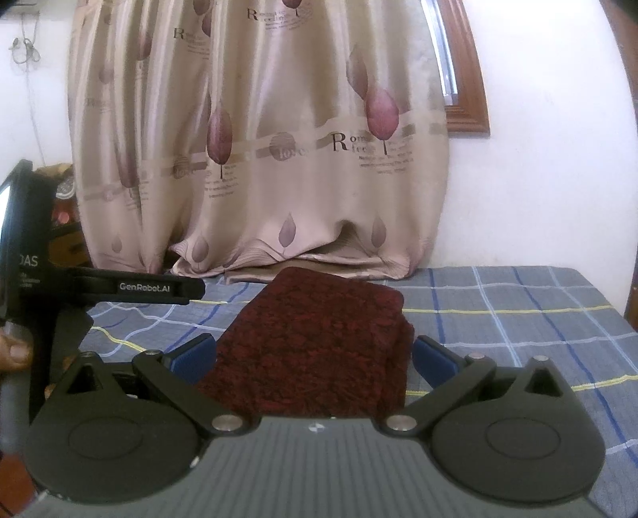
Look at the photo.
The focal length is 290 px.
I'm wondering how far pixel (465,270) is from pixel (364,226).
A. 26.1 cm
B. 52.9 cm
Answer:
A. 26.1 cm
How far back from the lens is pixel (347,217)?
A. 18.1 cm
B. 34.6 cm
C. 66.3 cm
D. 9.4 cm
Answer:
C. 66.3 cm
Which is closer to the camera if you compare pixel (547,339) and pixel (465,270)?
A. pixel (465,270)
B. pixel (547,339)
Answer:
B. pixel (547,339)
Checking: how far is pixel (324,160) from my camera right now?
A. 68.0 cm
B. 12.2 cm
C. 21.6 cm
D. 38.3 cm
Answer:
A. 68.0 cm
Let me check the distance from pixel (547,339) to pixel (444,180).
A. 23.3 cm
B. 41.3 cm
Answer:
B. 41.3 cm
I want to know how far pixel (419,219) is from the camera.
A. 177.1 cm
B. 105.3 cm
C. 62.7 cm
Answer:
C. 62.7 cm
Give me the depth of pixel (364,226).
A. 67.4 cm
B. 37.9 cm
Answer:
A. 67.4 cm
